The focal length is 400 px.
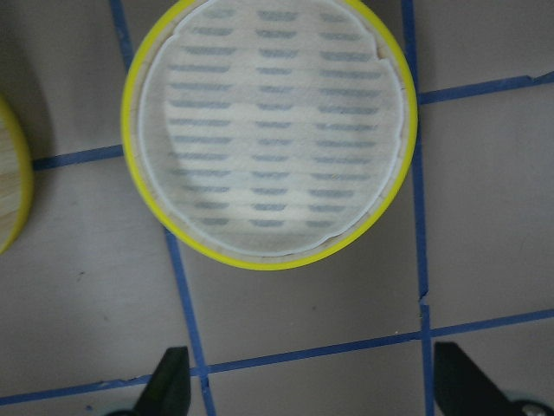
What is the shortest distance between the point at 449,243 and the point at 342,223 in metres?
0.122

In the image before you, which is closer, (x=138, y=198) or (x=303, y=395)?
(x=138, y=198)

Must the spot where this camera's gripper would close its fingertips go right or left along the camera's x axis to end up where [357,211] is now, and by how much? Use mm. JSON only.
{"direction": "right", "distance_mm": 56}

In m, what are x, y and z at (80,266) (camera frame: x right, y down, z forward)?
(-0.193, 0.057, 0.391)

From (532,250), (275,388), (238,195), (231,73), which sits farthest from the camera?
(275,388)

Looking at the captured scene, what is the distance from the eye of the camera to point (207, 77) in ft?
1.056

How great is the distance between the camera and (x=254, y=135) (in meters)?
0.337

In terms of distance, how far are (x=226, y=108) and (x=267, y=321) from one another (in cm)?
21.7

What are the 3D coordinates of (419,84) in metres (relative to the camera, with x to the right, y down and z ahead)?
(0.124, -0.109, 0.354)

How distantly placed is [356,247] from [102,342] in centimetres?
27.7

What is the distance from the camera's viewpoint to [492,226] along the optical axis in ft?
1.284

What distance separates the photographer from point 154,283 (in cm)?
39.8

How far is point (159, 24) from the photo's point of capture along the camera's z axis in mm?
286

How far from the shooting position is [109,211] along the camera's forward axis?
378 mm

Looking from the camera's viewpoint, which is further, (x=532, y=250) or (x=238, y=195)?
(x=532, y=250)

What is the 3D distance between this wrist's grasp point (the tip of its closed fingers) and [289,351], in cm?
27.9

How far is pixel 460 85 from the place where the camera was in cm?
35.5

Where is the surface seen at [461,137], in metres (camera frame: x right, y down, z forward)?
(0.167, -0.064, 0.367)

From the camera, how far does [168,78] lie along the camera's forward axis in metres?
0.319

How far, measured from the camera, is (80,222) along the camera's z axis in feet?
1.245

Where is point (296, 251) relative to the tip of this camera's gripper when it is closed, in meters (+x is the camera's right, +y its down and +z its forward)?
(0.004, -0.019, 0.192)

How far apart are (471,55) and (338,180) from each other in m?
0.158

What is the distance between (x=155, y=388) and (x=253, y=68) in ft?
0.863

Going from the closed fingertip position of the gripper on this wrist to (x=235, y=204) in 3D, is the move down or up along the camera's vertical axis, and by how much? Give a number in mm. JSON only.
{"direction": "up", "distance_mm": 60}

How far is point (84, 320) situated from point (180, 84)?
10.13 inches

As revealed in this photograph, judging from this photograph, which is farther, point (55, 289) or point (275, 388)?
point (275, 388)

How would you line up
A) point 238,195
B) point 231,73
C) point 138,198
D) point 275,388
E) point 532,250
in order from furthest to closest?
point 275,388, point 532,250, point 138,198, point 238,195, point 231,73
